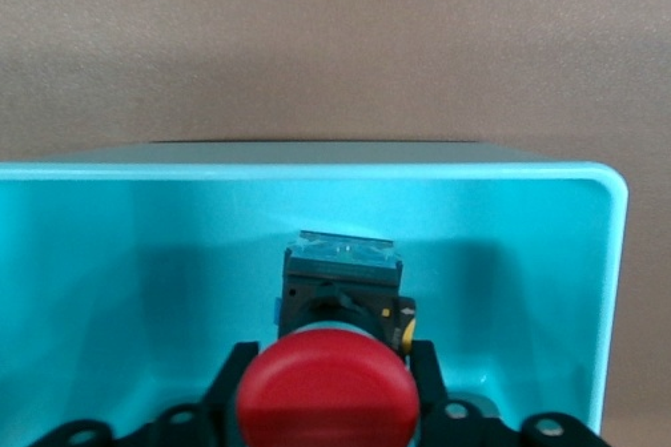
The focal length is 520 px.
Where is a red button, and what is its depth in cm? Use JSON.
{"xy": [328, 398], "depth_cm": 10.5}
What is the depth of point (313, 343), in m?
0.105
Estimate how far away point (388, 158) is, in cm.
11.4
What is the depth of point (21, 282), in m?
0.124
